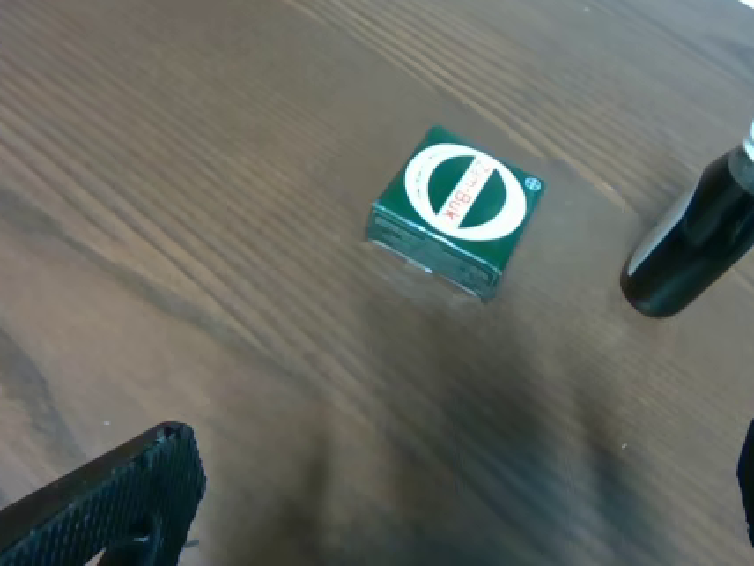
Should someone behind the camera, looking the same way, grab the dark bottle at (717, 221) with their right or left hand if they want to reach across their body?
A. right
B. left
B.
In standard image coordinates, is the x value of the dark bottle at (717, 221) less than half the image width?
A. yes
B. no
B.
